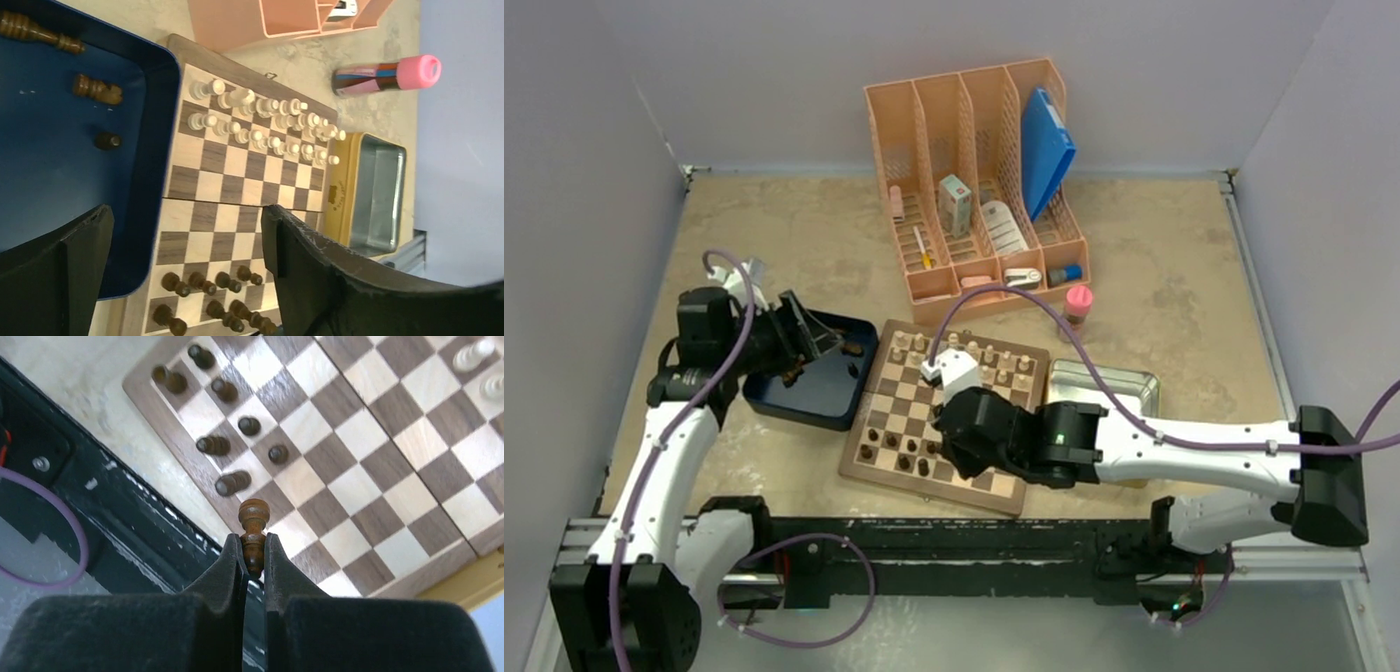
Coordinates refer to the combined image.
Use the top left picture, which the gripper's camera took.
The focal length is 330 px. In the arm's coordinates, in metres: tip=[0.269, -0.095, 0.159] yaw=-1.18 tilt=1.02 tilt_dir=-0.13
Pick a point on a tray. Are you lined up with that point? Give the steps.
Tray: pixel (26, 200)
Spot straight below the gripper: (83, 188)
Offset right in the image ≈ -0.040 m
Offset up in the image ≈ -0.006 m
Image right, in the arm's axes = (cos(yaw), sin(yaw)) = (cos(-1.18), sin(-1.18)) = (0.381, -0.925)
Image up, in the arm's axes = (-sin(yaw), cos(yaw)) = (0.925, 0.381)
Move = offset right · image right + offset up · image up = -0.040 · (0.381, -0.925) + (-0.006) · (0.925, 0.381) = (-0.021, 0.035) m
Target = tip + move = (0.269, -0.095) + (-0.021, 0.035) = (0.248, -0.060) m
Length of the move = √((-0.021)² + 0.035²) = 0.041 m
Lined up (within 0.02 m)? 0.041 ≥ 0.02, so no
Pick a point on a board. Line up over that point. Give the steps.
Board: pixel (221, 171)
Spot straight below the gripper: (83, 188)
Offset right in the image ≈ 0.127 m
Offset up in the image ≈ 0.012 m
Image right, in the arm's axes = (cos(yaw), sin(yaw)) = (cos(-1.18), sin(-1.18)) = (0.381, -0.925)
Image up, in the arm's axes = (-sin(yaw), cos(yaw)) = (0.925, 0.381)
Move = offset right · image right + offset up · image up = 0.127 · (0.381, -0.925) + 0.012 · (0.925, 0.381) = (0.059, -0.113) m
Target = tip + move = (0.269, -0.095) + (0.059, -0.113) = (0.328, -0.208) m
Length of the move = √(0.059² + (-0.113)²) = 0.127 m
Lined up already (within 0.02 m)? 0.127 ≥ 0.02, so no
